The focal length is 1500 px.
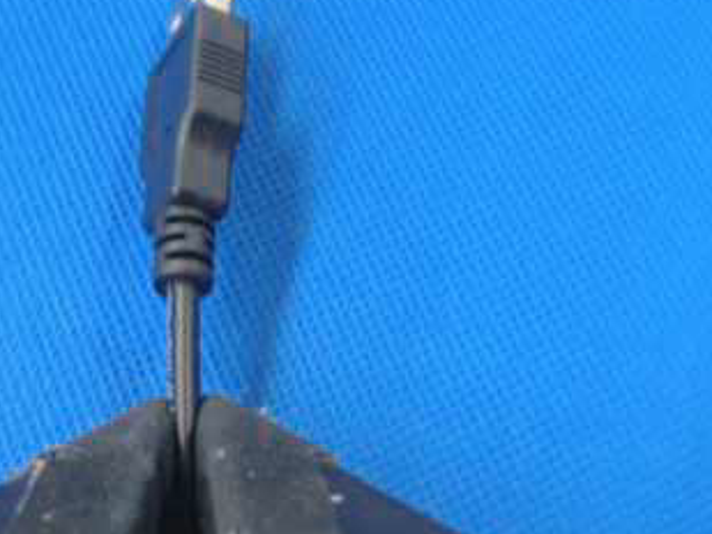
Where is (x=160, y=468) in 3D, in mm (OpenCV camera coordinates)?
(-17, 18, 130)

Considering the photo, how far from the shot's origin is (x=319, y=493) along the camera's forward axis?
11.7cm

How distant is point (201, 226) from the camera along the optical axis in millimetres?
149

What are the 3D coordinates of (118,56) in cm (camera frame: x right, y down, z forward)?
(-2.9, -2.6, 18.3)

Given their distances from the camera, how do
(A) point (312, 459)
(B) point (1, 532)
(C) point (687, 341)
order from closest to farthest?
(B) point (1, 532) → (A) point (312, 459) → (C) point (687, 341)

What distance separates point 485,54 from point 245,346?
0.051 m

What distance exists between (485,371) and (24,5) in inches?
2.85

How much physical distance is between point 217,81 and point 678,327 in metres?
0.061

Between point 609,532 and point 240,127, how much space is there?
0.058 meters

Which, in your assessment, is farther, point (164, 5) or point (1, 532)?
point (164, 5)

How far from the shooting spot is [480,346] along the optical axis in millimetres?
171

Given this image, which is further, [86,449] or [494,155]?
[494,155]

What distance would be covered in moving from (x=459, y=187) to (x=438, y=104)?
0.039 ft

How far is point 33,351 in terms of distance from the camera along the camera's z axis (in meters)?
0.163

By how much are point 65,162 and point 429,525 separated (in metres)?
0.083

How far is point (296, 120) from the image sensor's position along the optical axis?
18.2 cm

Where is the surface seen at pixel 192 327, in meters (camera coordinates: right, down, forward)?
(-0.016, 0.006, 0.145)

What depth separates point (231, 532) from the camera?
0.345ft

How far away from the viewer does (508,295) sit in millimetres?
174

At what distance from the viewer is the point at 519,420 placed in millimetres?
167

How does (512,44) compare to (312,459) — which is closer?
(312,459)

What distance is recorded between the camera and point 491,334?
172mm

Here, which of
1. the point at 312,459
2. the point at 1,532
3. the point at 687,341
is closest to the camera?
the point at 1,532
